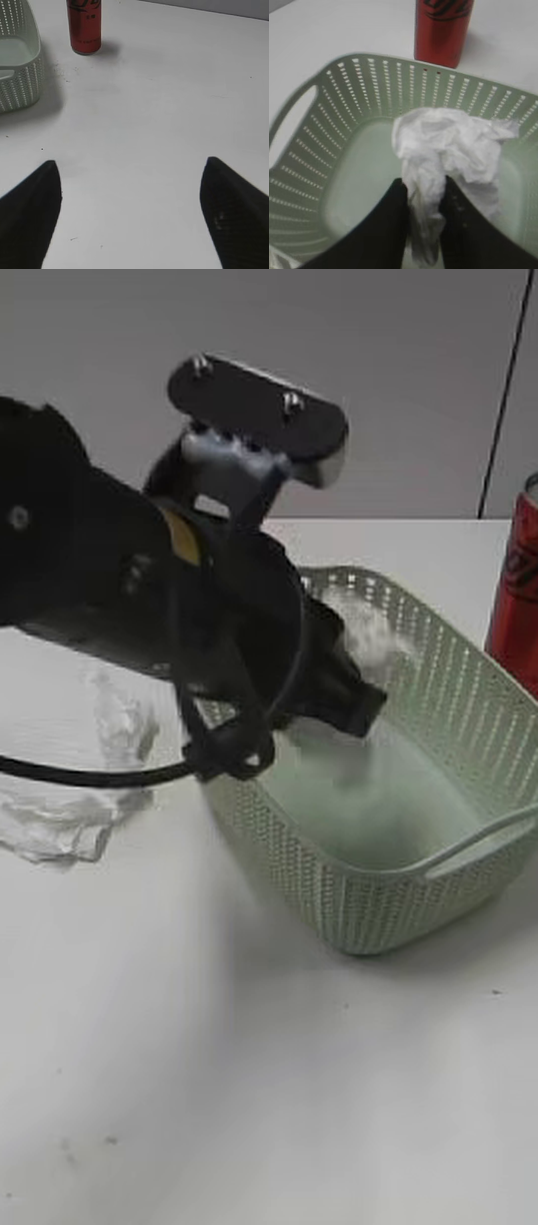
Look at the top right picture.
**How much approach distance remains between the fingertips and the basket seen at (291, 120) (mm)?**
164 mm or so.

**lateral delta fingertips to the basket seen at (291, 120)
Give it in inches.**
5.2 in left.

